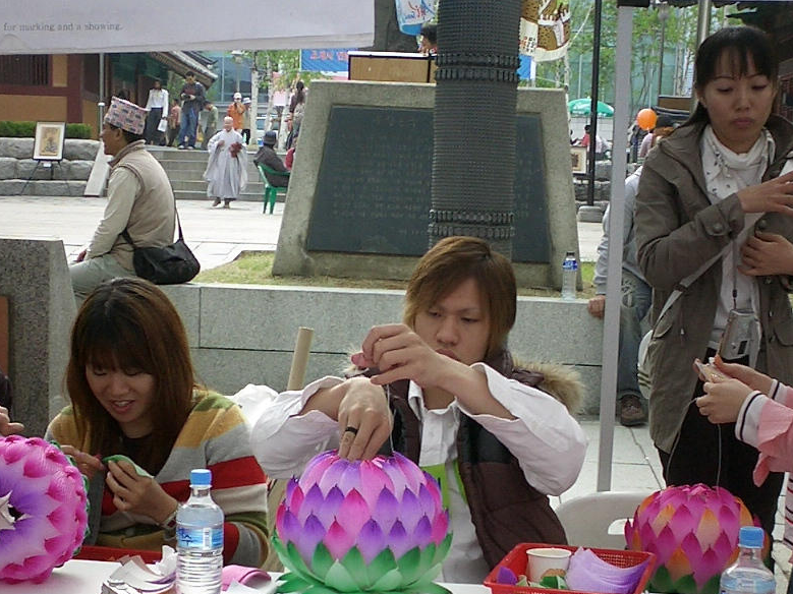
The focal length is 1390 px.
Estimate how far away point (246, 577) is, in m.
2.12
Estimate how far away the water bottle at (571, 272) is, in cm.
610.0
